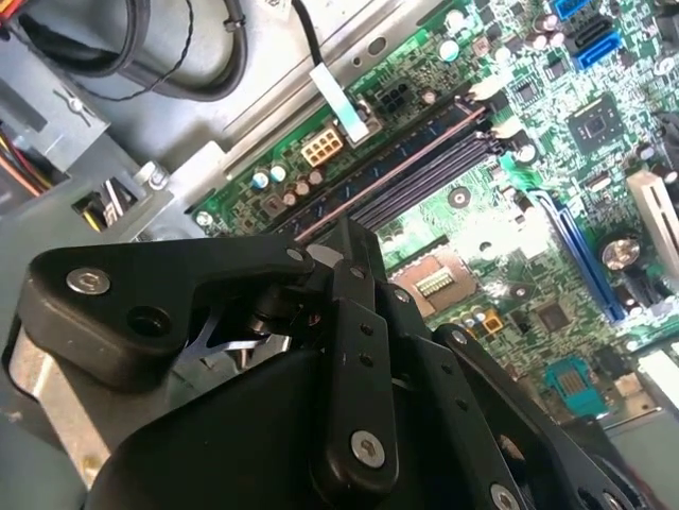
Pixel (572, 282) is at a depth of 0.247 m.
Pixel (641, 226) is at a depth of 0.228 m.
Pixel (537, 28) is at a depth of 0.180 m.
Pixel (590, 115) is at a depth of 0.199 m.
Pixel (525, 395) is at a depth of 0.103 m.
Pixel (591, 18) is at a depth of 0.177 m.
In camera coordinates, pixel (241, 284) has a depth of 0.097 m.
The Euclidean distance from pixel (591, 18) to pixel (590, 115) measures 0.042 m.
